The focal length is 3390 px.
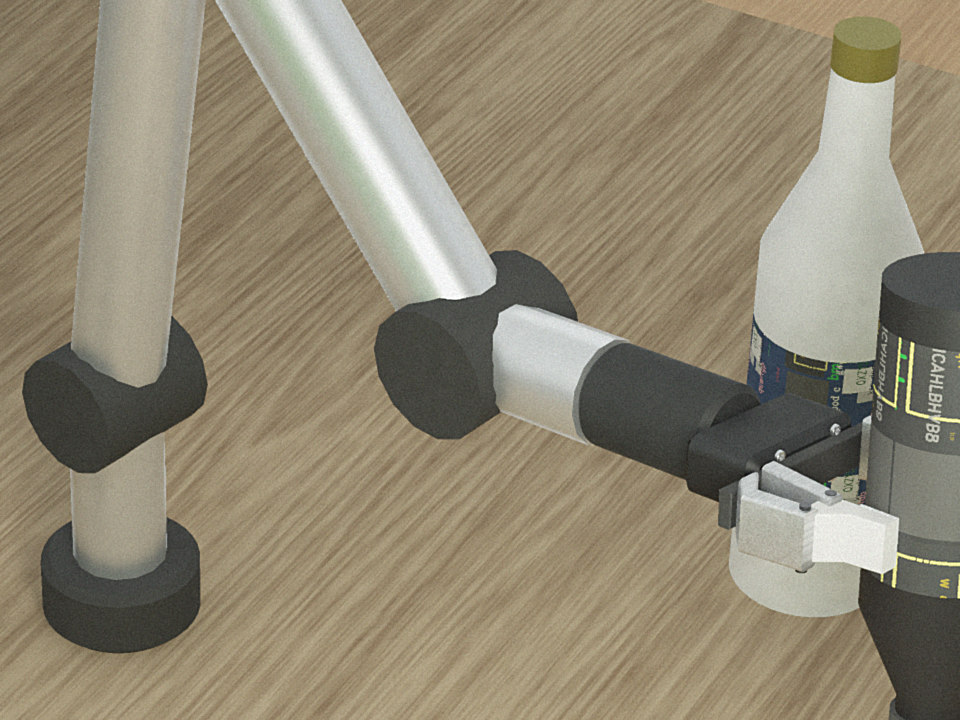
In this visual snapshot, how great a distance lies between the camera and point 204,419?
1.75 metres

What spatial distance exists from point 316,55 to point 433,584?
384 millimetres

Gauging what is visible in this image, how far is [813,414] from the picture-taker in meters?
1.29

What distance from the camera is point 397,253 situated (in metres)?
1.35

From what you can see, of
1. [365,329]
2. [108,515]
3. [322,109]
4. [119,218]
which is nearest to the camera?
[322,109]

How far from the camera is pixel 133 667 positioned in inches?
62.51

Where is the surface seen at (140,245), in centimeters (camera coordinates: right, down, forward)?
(-14.7, -5.0, 146.9)

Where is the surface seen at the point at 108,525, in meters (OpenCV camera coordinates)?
(-0.172, 0.077, 1.567)

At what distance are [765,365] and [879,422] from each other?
36.6 cm

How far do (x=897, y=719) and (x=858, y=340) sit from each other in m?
0.32

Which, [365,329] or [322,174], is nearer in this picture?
[322,174]

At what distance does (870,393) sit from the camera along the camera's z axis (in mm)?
1564

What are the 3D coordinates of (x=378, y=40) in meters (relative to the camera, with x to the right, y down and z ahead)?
(-0.062, -0.196, 2.081)

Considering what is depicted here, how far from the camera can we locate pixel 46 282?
1.85 metres

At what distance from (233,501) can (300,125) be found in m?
0.38

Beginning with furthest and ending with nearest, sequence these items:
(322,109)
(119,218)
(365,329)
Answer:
(365,329) > (119,218) > (322,109)

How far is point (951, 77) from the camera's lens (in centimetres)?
206.9

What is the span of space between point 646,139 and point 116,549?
544mm

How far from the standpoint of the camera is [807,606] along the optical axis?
1633 millimetres

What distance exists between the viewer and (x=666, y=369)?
1.30 meters

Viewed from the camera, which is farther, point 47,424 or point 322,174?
point 47,424

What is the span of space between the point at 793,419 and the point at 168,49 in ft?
1.03
